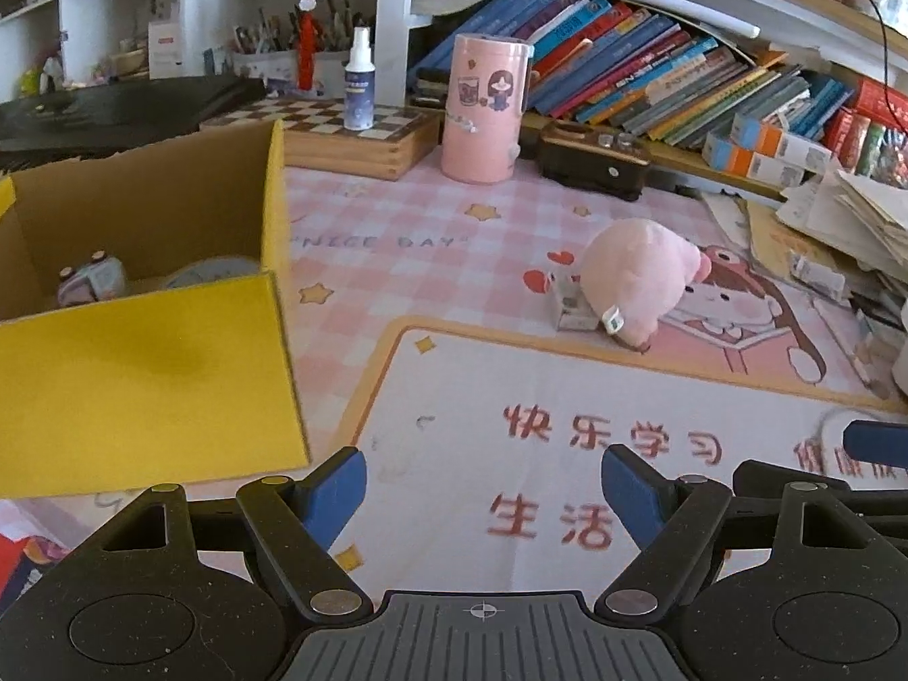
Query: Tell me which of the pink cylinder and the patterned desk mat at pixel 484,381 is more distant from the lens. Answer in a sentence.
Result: Of the pair the pink cylinder and the patterned desk mat, the one farther out is the pink cylinder.
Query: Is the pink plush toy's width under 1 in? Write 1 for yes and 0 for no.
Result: 0
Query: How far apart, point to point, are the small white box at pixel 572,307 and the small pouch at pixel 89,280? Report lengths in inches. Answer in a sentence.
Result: The distance separating the small white box at pixel 572,307 and the small pouch is roughly 14.1 in.
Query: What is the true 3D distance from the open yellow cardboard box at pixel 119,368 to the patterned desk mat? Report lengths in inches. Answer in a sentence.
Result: The patterned desk mat lies at a distance from the open yellow cardboard box at pixel 119,368 of about 8.2 in.
